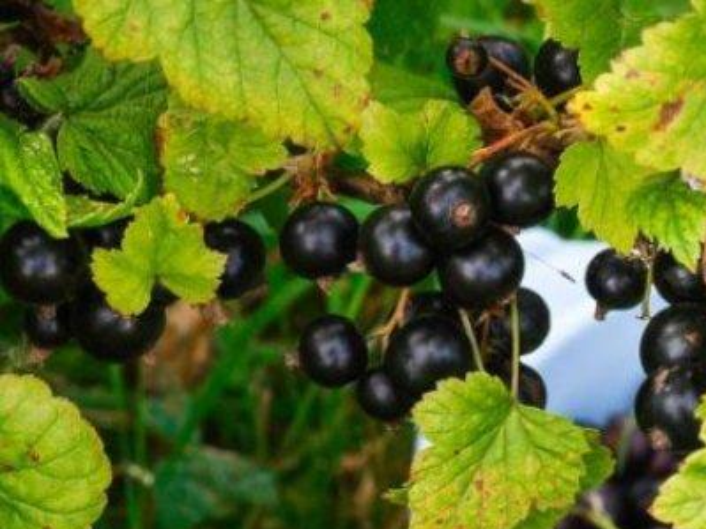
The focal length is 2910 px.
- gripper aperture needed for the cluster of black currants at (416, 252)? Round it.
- 4 centimeters
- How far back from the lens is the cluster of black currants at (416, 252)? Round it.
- 41 centimeters
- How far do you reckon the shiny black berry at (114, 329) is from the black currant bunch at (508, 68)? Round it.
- 7 centimeters
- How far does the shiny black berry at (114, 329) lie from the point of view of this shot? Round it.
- 43 centimeters
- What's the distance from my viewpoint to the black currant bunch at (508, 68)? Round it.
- 44 centimeters
